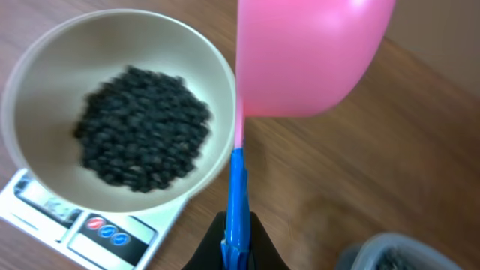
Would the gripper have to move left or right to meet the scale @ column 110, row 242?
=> left
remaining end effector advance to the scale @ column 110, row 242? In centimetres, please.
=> 9.7
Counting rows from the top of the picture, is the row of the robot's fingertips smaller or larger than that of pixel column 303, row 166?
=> larger
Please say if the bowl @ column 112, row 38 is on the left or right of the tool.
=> left
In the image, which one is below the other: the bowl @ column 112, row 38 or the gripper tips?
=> the gripper tips
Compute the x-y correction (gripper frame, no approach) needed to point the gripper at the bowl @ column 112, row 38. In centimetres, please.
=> left by 11.2 and up by 6.0
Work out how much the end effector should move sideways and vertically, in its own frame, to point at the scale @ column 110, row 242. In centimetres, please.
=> left by 12.4 and down by 12.2
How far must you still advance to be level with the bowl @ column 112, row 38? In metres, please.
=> 0.159
